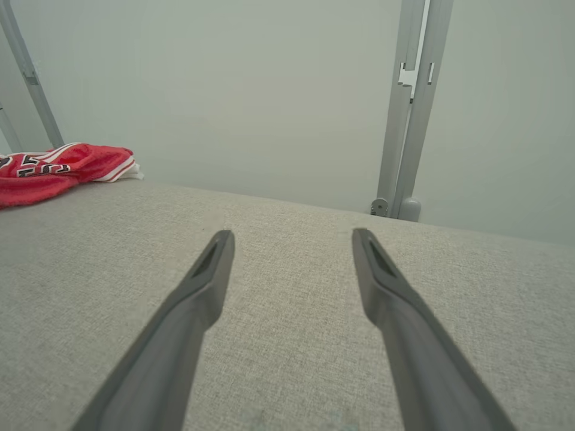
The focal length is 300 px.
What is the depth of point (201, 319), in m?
0.078
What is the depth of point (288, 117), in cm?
62.9
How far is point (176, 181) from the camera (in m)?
0.834
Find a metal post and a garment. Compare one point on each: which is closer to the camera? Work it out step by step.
Metal post: pixel (409, 113), depth ≈ 55.0 cm
Garment: pixel (29, 176), depth ≈ 39.8 cm
Compare the depths: 39.8 < 55.0
Closer to the camera: garment
